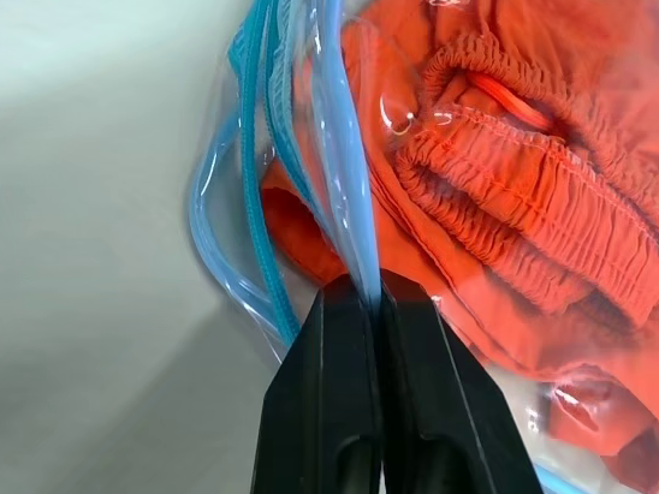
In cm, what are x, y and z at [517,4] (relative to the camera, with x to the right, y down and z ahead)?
(5.1, -6.6, 12.9)

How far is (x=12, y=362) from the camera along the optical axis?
9.4cm

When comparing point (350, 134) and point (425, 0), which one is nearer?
point (350, 134)

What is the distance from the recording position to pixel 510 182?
115 mm

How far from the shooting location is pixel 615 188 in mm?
126

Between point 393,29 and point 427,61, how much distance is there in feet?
0.040

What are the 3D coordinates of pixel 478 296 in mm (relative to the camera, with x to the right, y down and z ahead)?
(37, 12, 120)

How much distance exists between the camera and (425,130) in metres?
0.117

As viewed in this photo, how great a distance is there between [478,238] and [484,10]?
63 mm

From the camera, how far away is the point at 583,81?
5.08 inches

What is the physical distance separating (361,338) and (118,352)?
62 millimetres

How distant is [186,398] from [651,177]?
0.445ft

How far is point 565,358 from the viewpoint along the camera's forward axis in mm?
131

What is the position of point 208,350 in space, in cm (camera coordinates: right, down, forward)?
(-2.8, 2.4, 11.0)

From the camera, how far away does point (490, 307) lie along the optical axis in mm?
121

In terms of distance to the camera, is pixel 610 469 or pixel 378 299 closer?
pixel 378 299

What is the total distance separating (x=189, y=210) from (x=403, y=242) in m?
0.053

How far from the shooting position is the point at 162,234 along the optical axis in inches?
4.46

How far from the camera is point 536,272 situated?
12.0 centimetres

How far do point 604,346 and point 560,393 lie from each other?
1.8 cm
